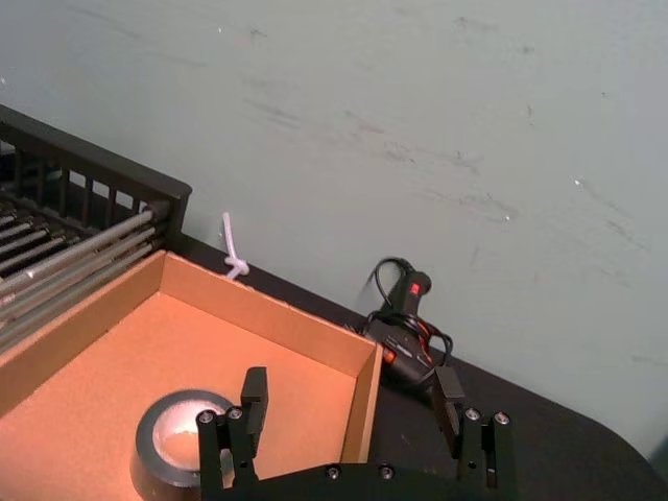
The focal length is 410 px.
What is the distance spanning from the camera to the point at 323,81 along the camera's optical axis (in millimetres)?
367

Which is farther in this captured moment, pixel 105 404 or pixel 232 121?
pixel 232 121

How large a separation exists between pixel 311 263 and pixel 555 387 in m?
0.288

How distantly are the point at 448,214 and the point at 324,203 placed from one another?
12.0 centimetres

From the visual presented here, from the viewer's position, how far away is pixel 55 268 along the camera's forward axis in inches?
8.95

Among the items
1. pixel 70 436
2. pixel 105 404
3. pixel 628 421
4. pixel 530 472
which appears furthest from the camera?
pixel 628 421

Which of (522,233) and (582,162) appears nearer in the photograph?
(582,162)

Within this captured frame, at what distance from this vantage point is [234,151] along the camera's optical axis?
41.1cm

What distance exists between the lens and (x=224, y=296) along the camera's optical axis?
0.344 metres

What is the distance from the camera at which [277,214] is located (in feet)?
1.392

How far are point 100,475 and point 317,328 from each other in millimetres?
174

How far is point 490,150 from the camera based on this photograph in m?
0.358

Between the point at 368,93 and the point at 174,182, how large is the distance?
18.5 centimetres

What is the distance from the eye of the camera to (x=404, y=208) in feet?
1.286

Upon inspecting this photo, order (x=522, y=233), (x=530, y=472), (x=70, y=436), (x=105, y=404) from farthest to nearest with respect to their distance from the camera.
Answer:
(x=522, y=233), (x=530, y=472), (x=105, y=404), (x=70, y=436)

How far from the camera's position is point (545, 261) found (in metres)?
0.382

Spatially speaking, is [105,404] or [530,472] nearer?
[105,404]

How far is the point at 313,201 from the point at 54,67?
31.1 centimetres

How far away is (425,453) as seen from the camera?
0.304m

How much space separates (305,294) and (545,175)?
253 millimetres

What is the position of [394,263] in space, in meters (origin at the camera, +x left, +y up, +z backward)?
(-0.058, -0.007, -0.415)

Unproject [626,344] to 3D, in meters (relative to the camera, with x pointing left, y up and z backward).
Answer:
(-0.282, -0.086, -0.396)

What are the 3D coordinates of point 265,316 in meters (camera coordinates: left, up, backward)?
(0.059, -0.050, -0.343)
